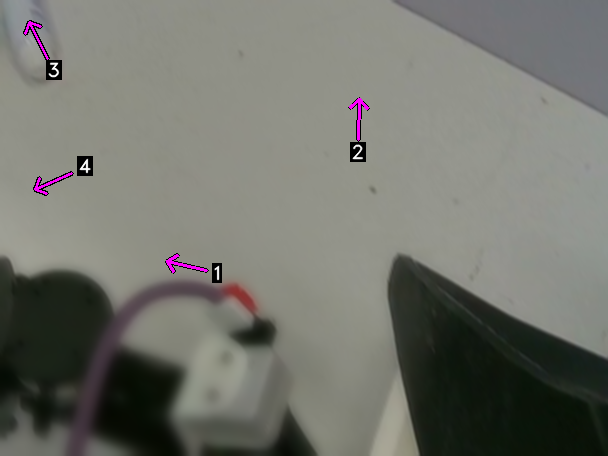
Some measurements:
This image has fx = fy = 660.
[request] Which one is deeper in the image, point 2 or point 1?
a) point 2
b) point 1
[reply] a)
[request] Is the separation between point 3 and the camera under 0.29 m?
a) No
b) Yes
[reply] a)
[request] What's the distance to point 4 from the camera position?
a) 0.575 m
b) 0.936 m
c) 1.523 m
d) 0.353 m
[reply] a)
